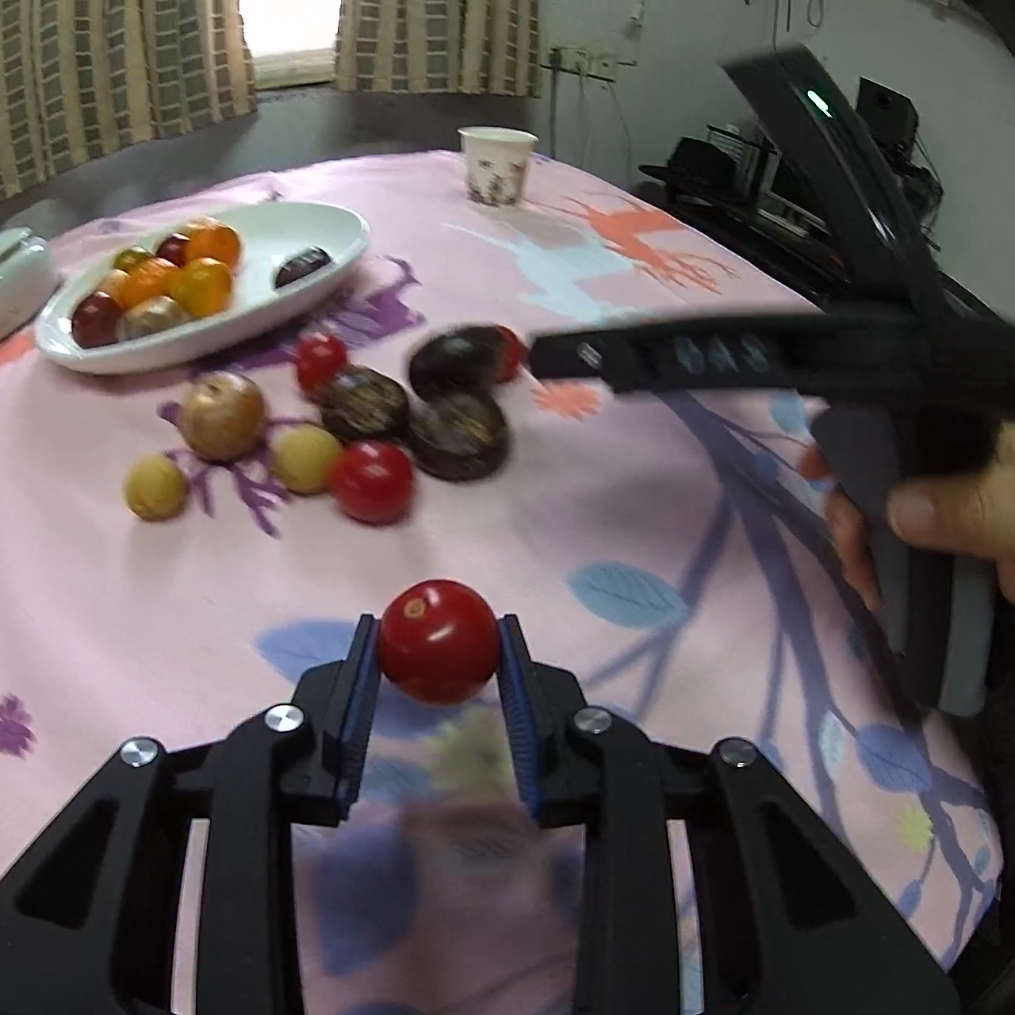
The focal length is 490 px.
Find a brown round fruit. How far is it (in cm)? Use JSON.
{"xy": [222, 420], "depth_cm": 18.4}
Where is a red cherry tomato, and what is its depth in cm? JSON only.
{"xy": [438, 635], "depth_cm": 10.3}
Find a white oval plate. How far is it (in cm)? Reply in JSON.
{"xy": [275, 231], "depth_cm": 36.0}
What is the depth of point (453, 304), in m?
0.291
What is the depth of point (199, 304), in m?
0.257
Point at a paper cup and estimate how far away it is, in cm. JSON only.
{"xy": [499, 155], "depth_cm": 36.0}
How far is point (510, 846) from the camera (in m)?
0.111
